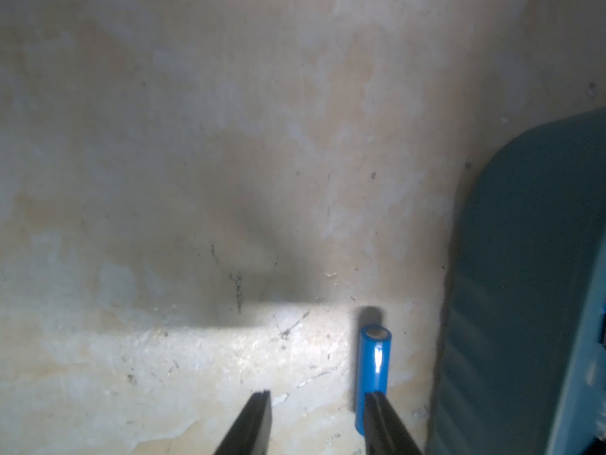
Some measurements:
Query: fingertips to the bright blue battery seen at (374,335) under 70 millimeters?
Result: Yes
